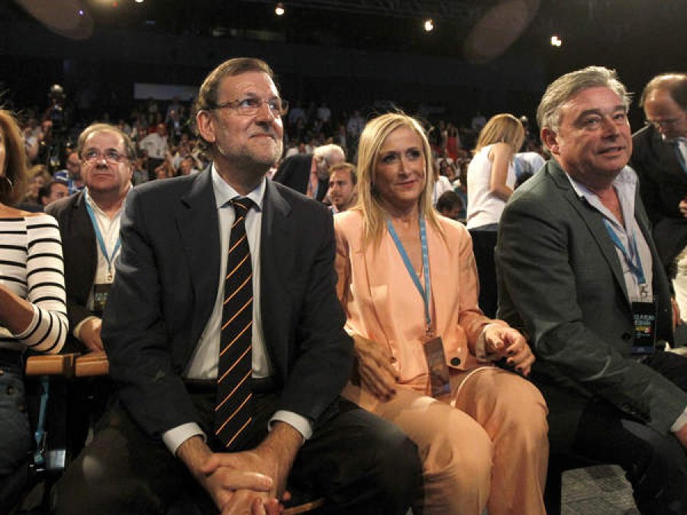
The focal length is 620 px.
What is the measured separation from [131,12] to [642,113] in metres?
10.8

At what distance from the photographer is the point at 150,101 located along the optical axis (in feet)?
42.2

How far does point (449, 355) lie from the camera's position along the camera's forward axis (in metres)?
1.78

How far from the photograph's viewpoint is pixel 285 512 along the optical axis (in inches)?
50.3

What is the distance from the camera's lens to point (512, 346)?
1.59 meters

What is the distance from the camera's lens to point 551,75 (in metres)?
14.2

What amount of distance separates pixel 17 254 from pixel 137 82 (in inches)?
534

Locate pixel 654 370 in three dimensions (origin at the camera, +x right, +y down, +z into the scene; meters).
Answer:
(0.86, 0.31, 1.77)

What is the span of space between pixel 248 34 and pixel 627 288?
14703mm

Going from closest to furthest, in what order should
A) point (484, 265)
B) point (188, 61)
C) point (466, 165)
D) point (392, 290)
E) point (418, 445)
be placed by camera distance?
point (418, 445)
point (392, 290)
point (484, 265)
point (466, 165)
point (188, 61)

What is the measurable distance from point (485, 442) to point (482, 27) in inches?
584

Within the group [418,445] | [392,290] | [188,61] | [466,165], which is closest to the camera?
[418,445]

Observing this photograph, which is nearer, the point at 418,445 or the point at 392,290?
the point at 418,445

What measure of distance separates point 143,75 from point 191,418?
1415cm

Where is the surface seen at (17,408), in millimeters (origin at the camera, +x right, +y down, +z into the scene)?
(-806, 374, 1493)

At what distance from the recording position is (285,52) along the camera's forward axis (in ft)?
48.9

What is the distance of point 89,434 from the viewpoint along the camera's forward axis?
9.14ft

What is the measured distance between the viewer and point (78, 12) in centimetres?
1320

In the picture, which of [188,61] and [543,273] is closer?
[543,273]

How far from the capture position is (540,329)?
1.62 m

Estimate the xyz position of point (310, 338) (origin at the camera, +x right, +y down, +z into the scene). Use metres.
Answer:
(-0.08, 0.20, 1.53)

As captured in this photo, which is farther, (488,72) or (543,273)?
(488,72)

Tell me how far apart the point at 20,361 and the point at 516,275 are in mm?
1351
